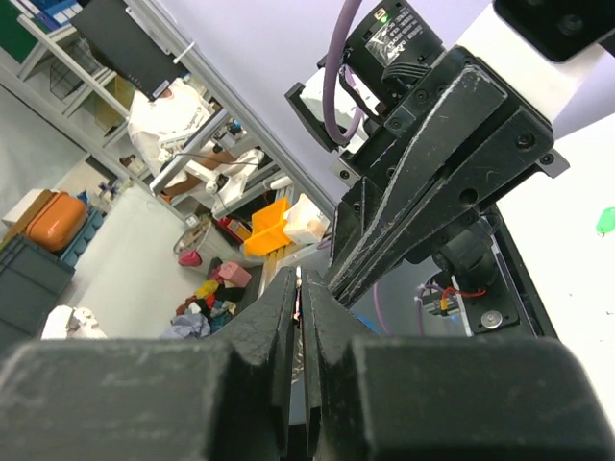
Does the gap between the lens and the surface at 240,58 exceed 37 centimetres?
Yes
Distance of the surface at 240,58 relative to the surface at 455,115?
60.6 centimetres
Give an estimate of the distance between the surface at 204,38 and the surface at 166,204.
249.5 centimetres
